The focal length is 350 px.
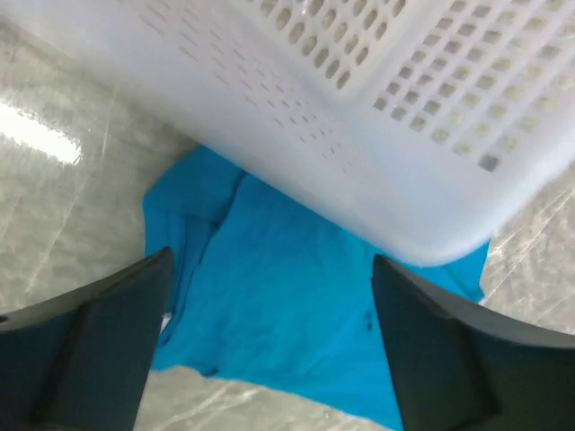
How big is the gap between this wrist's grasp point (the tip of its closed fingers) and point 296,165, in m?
0.050

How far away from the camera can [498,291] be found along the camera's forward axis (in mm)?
388

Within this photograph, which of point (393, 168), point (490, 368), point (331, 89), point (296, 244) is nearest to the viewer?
point (490, 368)

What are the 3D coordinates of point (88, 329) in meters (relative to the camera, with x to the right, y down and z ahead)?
(-0.049, 0.028, 0.086)

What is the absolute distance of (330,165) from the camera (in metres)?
0.130

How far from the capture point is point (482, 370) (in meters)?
0.065

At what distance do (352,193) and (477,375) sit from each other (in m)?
0.076

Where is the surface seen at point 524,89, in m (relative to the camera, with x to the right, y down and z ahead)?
(0.100, -0.054, 0.146)

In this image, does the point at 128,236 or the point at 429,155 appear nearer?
the point at 429,155

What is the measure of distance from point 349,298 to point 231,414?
16.2 centimetres

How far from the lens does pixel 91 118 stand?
0.169 metres

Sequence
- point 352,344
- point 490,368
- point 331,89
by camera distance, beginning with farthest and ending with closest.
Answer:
point 352,344 > point 331,89 > point 490,368

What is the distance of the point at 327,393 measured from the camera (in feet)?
1.170

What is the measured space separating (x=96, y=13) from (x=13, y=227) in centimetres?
14.9

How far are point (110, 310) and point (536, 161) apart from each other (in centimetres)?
16.3

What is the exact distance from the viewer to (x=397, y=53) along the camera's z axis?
188 millimetres

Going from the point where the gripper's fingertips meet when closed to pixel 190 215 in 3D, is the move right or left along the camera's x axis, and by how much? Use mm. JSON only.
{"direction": "left", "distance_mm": 51}

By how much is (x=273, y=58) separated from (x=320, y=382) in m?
0.294

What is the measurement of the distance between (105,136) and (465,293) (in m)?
0.349

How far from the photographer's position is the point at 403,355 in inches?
4.30

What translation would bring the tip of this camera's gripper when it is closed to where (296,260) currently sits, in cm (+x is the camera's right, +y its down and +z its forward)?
(1.4, 1.3, 10.1)

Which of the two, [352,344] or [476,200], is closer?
[476,200]

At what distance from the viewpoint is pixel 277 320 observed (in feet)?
0.896

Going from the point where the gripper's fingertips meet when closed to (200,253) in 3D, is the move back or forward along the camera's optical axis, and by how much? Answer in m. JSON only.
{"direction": "forward", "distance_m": 0.067}

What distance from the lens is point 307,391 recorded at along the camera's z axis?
13.39 inches

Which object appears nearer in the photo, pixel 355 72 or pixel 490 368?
pixel 490 368

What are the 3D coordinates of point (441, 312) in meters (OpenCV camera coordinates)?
(0.037, 0.023, 0.084)
